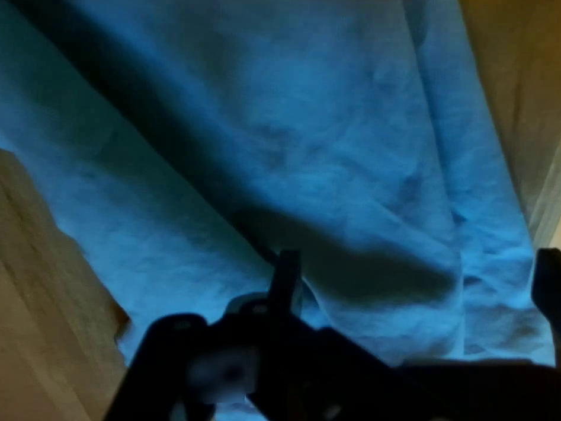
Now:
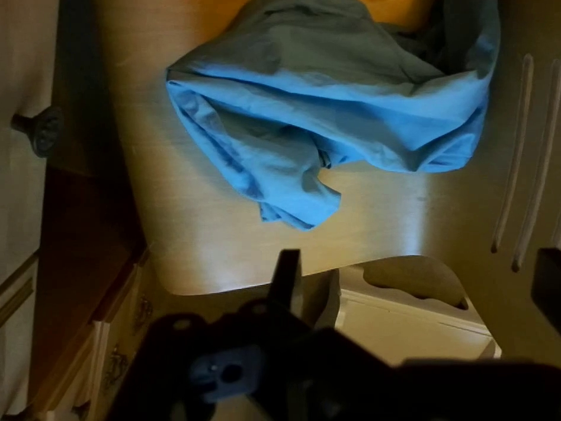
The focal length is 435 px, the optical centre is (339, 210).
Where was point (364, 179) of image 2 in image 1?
out of view
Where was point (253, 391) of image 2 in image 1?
on the gripper
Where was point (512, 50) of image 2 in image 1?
out of view
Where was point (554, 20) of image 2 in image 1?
out of view
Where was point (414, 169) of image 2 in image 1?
out of view
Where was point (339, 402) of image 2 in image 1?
on the gripper
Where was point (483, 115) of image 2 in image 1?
out of view
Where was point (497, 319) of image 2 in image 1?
out of view
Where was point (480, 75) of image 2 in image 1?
out of view
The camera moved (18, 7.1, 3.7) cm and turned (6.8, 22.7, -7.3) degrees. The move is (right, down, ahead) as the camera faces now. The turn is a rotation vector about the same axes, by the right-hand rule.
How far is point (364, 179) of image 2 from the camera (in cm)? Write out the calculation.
In image 1: out of view, so can't triangulate
Depth by eye: about 56.7 cm
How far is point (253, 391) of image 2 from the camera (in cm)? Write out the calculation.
In image 1: it moves with the camera, so can't triangulate
Depth by eye: about 11.5 cm
